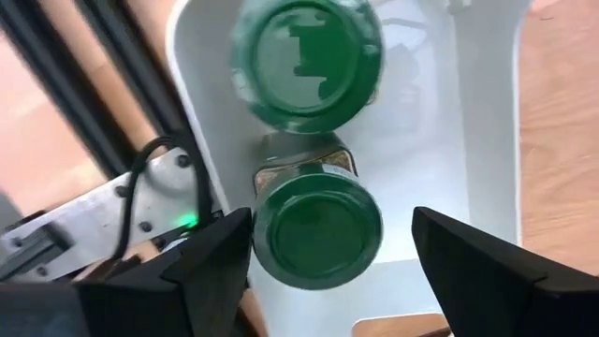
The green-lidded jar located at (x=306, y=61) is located 2.2 in from the end effector's fingertips.
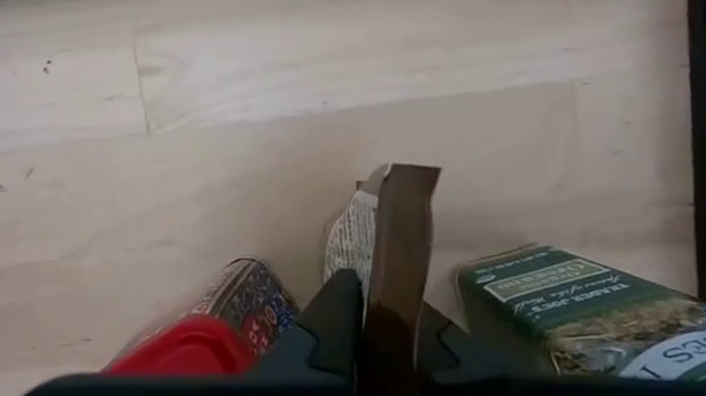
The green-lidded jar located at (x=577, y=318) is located 2.3 in from the end effector's fingertips.
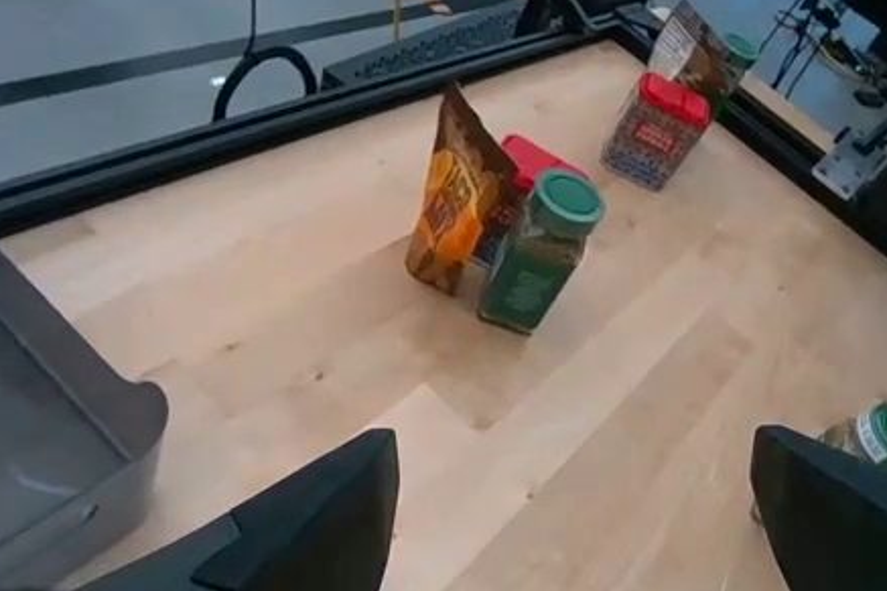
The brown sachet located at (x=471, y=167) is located 11.7 in from the end effector's fingertips.
